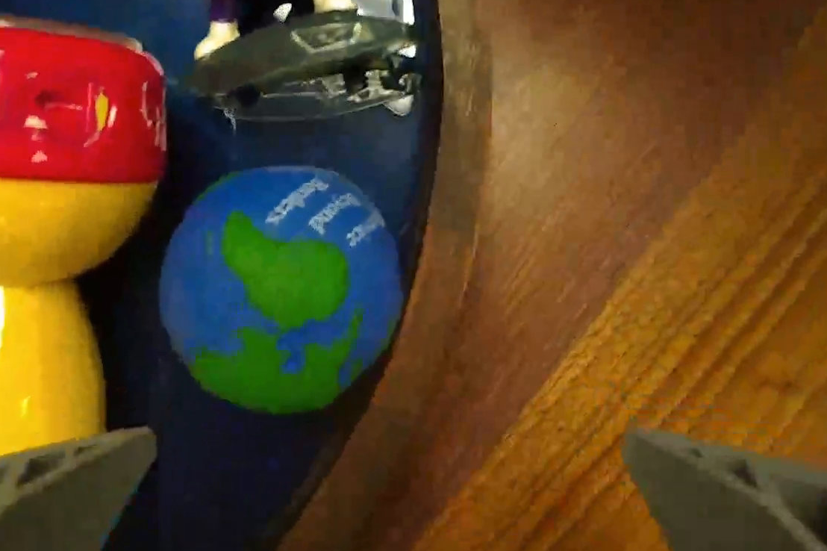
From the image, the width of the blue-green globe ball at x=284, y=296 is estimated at 6 cm.
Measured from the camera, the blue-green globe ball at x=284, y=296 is 17 cm away.
